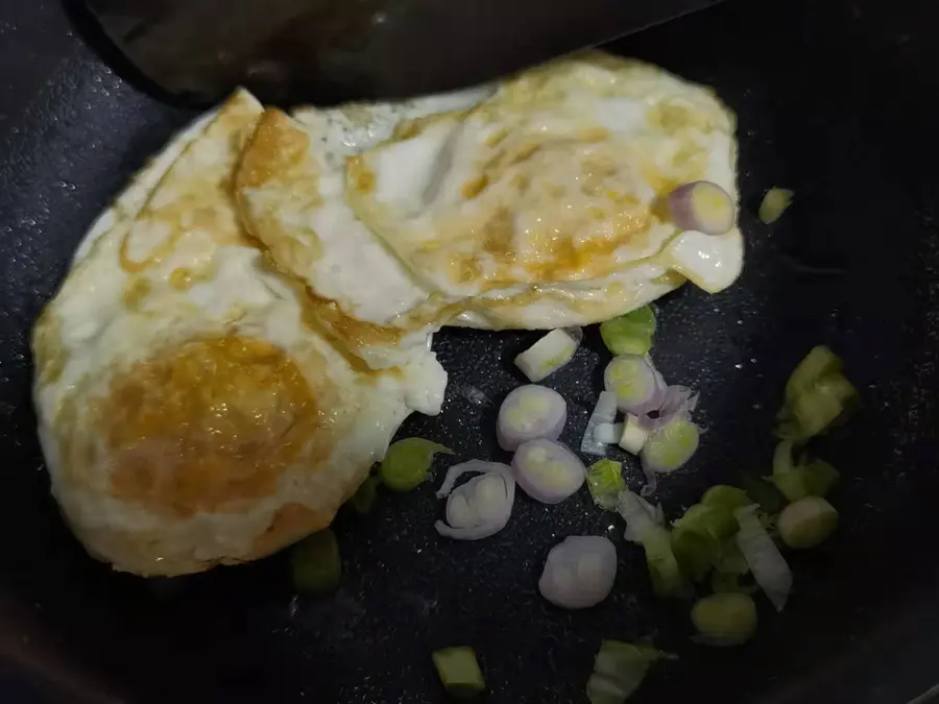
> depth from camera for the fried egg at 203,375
Along the camera's viewing axis, the fried egg at 203,375 is 29.0 centimeters out.
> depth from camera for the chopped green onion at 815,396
Along the camera's viewing axis, the chopped green onion at 815,396 is 30.0 centimeters out.
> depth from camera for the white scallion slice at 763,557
Along the camera's viewing axis, the white scallion slice at 763,557 is 28.6 centimeters out.
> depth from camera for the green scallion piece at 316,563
Along the camera's viewing axis, the green scallion piece at 316,563 is 30.7 centimeters out.
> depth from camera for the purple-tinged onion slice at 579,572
Along the camera's viewing axis, the purple-tinged onion slice at 579,572 is 30.3 centimeters out.
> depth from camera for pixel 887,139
Along the camera's viewing axis, pixel 887,139 is 30.8 centimeters out.
